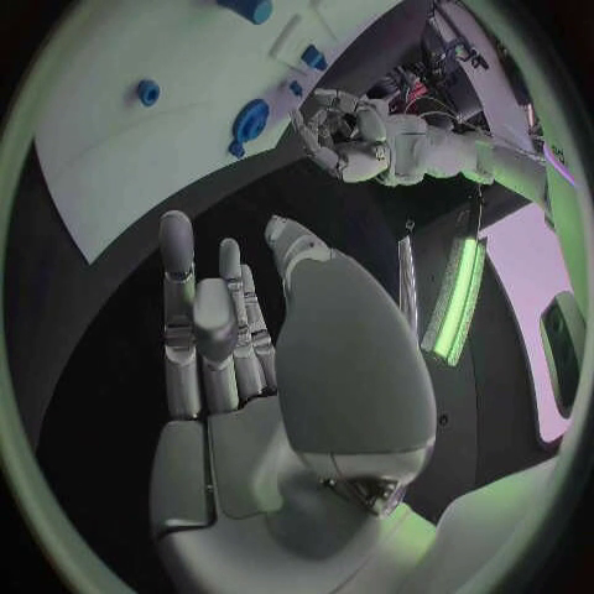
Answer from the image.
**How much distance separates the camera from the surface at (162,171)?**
Roughly 13.4cm

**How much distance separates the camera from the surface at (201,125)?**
Roughly 13.2cm

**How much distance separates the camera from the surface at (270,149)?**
Roughly 33.0cm

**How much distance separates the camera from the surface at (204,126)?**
Roughly 13.8cm

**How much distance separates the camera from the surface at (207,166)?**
Roughly 20.0cm

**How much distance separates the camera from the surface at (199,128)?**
Roughly 13.3cm

